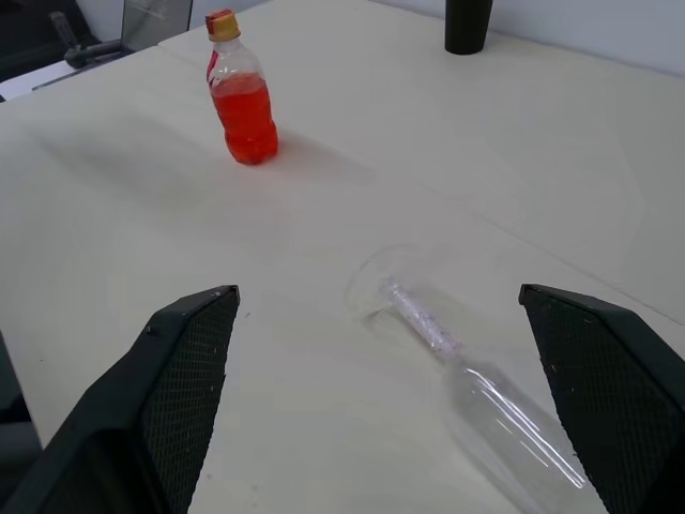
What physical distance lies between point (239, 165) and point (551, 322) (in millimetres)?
457

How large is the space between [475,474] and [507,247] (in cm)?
19.5

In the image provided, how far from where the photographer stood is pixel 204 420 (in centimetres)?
7.9

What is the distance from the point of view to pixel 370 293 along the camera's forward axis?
1.149 feet

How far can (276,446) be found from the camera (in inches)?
10.84

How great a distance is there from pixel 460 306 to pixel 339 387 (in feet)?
0.371

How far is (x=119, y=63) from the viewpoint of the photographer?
0.767m

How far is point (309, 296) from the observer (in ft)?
1.170

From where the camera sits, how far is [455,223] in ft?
1.310

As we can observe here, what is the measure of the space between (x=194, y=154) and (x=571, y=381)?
520 millimetres

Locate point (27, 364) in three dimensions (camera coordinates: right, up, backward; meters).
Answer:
(-0.255, -0.090, -0.349)

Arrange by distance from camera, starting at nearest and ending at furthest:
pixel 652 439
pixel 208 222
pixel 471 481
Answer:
pixel 652 439
pixel 471 481
pixel 208 222

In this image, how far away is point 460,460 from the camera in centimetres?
25.7

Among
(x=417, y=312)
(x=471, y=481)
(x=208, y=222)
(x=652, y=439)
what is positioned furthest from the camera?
(x=208, y=222)

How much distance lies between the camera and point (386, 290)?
13.77 inches

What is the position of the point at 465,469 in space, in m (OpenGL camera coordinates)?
(0.078, -0.128, -0.254)

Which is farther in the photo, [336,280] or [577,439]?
[336,280]

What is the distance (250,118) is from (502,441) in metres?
0.375

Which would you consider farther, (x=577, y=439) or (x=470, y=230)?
(x=470, y=230)

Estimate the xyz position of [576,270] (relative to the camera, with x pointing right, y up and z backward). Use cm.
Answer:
(19.8, -1.2, -34.8)

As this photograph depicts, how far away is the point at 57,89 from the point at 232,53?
49.4 cm

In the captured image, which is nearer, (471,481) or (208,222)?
(471,481)

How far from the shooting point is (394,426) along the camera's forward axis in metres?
0.275
